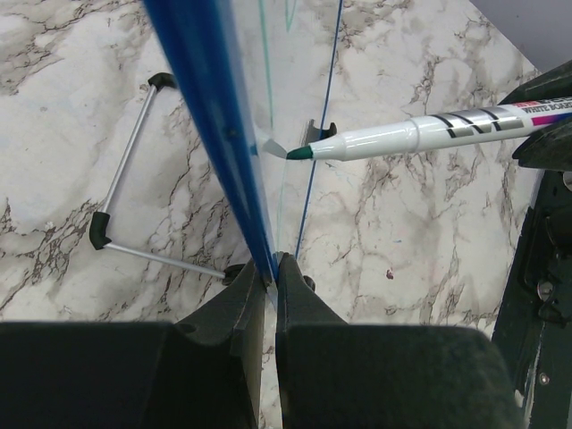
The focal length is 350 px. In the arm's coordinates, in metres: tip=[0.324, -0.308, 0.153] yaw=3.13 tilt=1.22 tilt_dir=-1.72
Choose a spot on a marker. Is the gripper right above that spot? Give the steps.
Marker: at (507, 121)
Where the gripper would land: (216, 295)
Gap right in the image ≈ 0.042 m
Gap up in the image ≈ 0.028 m
Image right, in the arm's axes = (cos(yaw), sin(yaw)) = (cos(3.13), sin(3.13)) = (-1.000, 0.012)
Image up, in the arm's axes = (-sin(yaw), cos(yaw)) = (-0.012, -1.000)
Move = gap right * image right + gap up * image up = 0.042 * (-1.000, 0.012) + 0.028 * (-0.012, -1.000) = (-0.042, -0.027) m
Target = tip + move = (0.324, -0.308) + (-0.042, -0.027) = (0.282, -0.335) m
Distance to move = sqrt((-0.042)^2 + (-0.027)^2) = 0.050 m
Lined up (within 0.02 m)? 0.050 >= 0.02, so no
